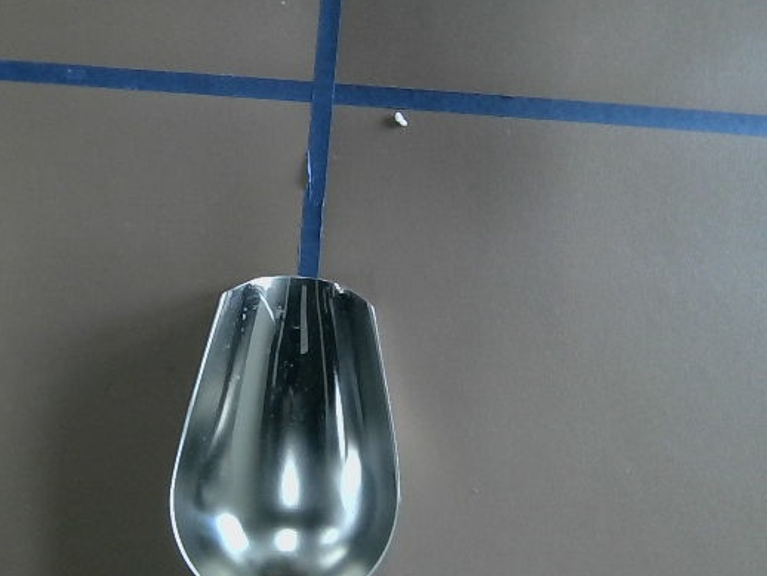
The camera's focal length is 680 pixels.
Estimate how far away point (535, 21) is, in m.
0.329
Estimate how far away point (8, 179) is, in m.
0.333
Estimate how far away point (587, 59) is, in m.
0.328
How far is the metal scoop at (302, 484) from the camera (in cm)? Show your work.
True size: about 9.8 cm
Edge pixels: (173, 484), (397, 484)
Apparent size = 397 - 173 = 224 px
Depth = focal length * true size / apparent size = 680 * 9.8 / 224 = 29.8 cm
